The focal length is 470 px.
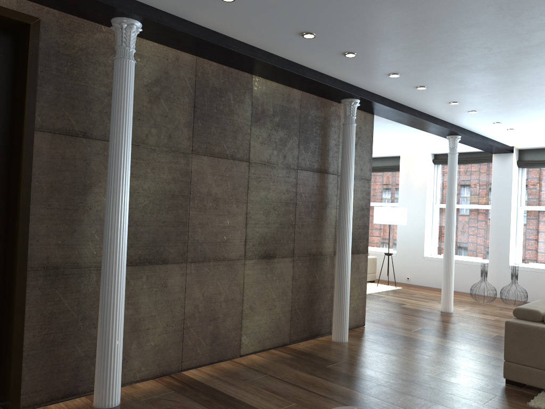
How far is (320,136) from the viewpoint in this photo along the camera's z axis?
568 cm

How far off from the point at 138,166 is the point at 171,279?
1048 mm

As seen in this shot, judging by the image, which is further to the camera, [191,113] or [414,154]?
[414,154]

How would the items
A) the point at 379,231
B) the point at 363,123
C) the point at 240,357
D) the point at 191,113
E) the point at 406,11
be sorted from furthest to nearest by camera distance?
the point at 379,231
the point at 363,123
the point at 240,357
the point at 191,113
the point at 406,11

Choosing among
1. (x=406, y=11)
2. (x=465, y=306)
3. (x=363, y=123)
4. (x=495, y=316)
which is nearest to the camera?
(x=406, y=11)

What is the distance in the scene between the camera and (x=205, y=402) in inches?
144

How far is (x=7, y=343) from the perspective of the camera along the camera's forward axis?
3.38m

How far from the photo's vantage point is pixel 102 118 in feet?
12.2

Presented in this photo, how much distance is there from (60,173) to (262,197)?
211cm

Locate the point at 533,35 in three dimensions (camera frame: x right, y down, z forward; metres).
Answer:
(2.07, -1.34, 3.74)

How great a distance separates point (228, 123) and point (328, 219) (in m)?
1.91

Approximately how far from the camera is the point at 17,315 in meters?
3.31

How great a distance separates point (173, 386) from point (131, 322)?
644 millimetres

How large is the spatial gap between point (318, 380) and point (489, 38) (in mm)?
3270

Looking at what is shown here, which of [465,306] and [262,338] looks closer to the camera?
[262,338]

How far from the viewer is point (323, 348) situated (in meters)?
5.30

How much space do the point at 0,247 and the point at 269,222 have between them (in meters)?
2.56

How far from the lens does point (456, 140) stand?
7.76 metres

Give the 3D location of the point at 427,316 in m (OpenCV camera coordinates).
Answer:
(2.40, 1.73, 7.31)

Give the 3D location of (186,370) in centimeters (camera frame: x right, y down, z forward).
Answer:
(-80, 154, 438)

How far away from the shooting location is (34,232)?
11.1ft

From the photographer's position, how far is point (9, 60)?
346cm

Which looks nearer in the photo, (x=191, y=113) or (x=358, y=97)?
(x=191, y=113)
